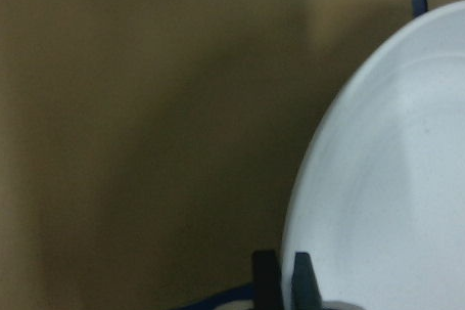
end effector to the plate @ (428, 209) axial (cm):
4.7
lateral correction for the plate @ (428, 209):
right
